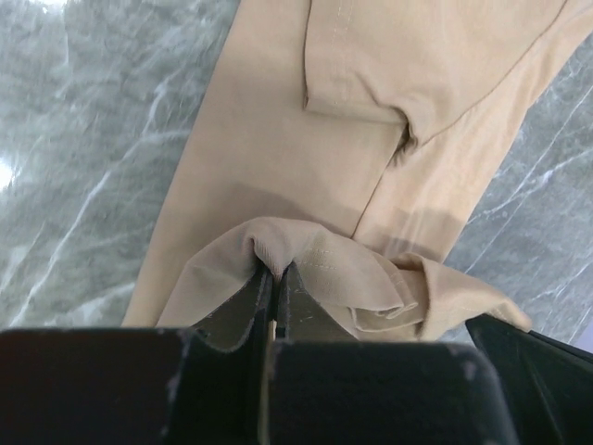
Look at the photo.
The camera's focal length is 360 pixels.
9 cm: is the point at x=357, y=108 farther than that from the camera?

yes

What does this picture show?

A dark gripper is pinching a piece of tan fabric that lies on a grey surface with white veins.

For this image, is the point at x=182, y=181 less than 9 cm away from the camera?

no

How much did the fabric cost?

Can't tell from the photo

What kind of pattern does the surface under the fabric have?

A marble-like pattern with pale veins

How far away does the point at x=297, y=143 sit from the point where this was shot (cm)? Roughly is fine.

That's 20 cm.

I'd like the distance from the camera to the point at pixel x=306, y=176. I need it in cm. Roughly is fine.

Its depth is about 21 cm.

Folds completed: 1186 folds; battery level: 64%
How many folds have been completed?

1186 folds have been completed.

